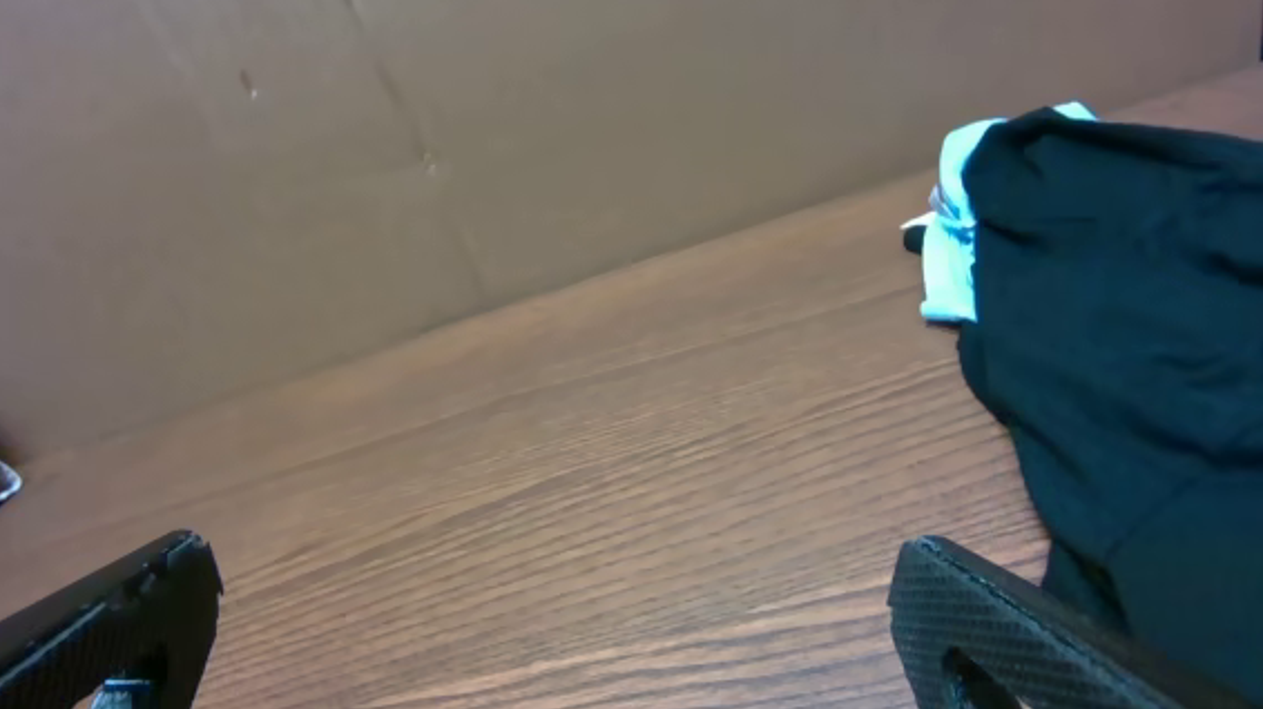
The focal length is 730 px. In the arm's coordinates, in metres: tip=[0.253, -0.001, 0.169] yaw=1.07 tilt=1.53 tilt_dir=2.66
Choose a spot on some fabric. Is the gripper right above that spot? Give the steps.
Fabric: pixel (949, 308)
Spot straight below the gripper: below the image
Offset right in the image ≈ 0.169 m
Offset up in the image ≈ 0.292 m
Image right, in the arm's axes = (cos(yaw), sin(yaw)) = (cos(1.07), sin(1.07)) = (0.480, 0.877)
Image up, in the arm's axes = (-sin(yaw), cos(yaw)) = (-0.877, 0.480)
Move = offset right × image right + offset up × image up = 0.169 × (0.480, 0.877) + 0.292 × (-0.877, 0.480) = (-0.175, 0.288) m
New position = tip + move = (0.253, -0.001) + (-0.175, 0.288) = (0.078, 0.287) m
Distance to move = √((-0.175)² + 0.288²) = 0.337 m
Lined up (within 0.02 m)? 0.337 ≥ 0.02, so no
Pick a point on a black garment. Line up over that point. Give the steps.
Black garment: pixel (1119, 342)
Spot straight below the gripper: below the image
Offset right in the image ≈ 0.198 m
Offset up in the image ≈ 0.197 m
Image right, in the arm's axes = (cos(yaw), sin(yaw)) = (cos(1.07), sin(1.07)) = (0.480, 0.877)
Image up, in the arm's axes = (-sin(yaw), cos(yaw)) = (-0.877, 0.480)
Move = offset right × image right + offset up × image up = 0.198 × (0.480, 0.877) + 0.197 × (-0.877, 0.480) = (-0.078, 0.268) m
New position = tip + move = (0.253, -0.001) + (-0.078, 0.268) = (0.175, 0.267) m
Distance to move = √((-0.078)² + 0.268²) = 0.279 m
Lined up to begin with (within 0.02 m)? 0.279 ≥ 0.02, so no
